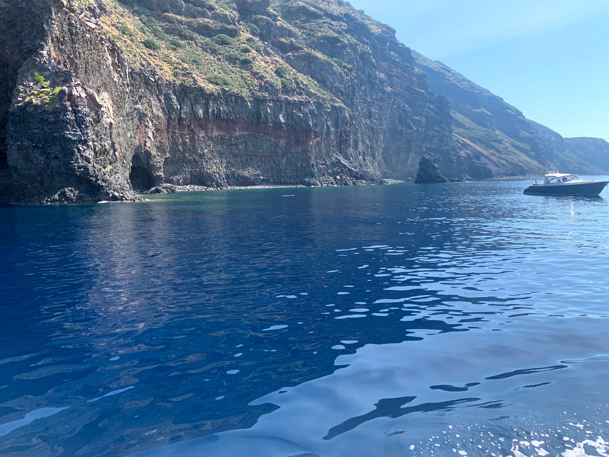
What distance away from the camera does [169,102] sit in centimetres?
7581

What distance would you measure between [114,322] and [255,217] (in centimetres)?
2385

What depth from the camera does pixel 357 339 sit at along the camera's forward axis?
9367 mm

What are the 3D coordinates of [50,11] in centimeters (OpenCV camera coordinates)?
(-2799, -2387, 4522)

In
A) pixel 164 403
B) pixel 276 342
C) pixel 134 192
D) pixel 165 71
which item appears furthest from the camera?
pixel 165 71

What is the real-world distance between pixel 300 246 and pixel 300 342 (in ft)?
39.2

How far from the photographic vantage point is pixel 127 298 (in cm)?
1252

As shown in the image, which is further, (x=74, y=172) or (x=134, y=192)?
(x=134, y=192)

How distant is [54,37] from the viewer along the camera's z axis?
149 ft

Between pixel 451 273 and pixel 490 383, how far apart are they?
8.62 meters

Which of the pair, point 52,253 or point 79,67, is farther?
point 79,67

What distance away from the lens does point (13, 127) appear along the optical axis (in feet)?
141

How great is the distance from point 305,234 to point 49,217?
2110cm

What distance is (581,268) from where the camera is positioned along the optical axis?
51.6ft

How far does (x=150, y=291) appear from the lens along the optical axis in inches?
519

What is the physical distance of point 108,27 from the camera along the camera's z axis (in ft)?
212

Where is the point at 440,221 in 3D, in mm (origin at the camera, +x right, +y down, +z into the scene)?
(10588, -578, 31891)

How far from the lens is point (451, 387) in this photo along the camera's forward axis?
7207 millimetres

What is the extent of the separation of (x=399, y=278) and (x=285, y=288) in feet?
13.8

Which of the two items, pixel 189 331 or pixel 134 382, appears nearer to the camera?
pixel 134 382

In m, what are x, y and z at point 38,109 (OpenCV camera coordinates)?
(-27.79, -12.46, 42.78)

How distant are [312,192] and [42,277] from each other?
6135 centimetres

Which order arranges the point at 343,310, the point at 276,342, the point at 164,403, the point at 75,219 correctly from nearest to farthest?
the point at 164,403 → the point at 276,342 → the point at 343,310 → the point at 75,219
